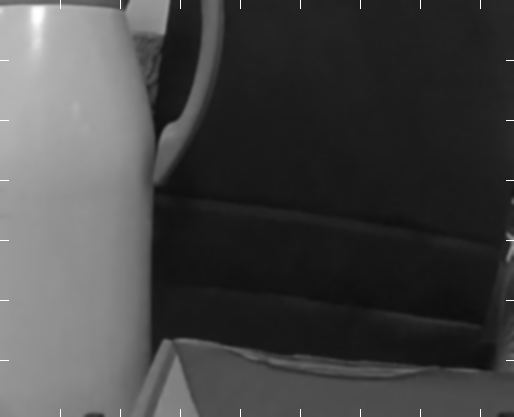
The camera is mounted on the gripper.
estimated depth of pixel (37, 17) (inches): 10.4
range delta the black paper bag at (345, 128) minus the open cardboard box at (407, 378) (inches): 2.9
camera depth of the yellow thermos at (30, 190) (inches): 10.5
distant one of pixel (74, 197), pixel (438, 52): pixel (438, 52)
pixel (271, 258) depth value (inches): 16.4
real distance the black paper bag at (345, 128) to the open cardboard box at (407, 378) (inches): 6.7
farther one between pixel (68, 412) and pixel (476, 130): pixel (476, 130)
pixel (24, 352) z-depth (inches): 11.0
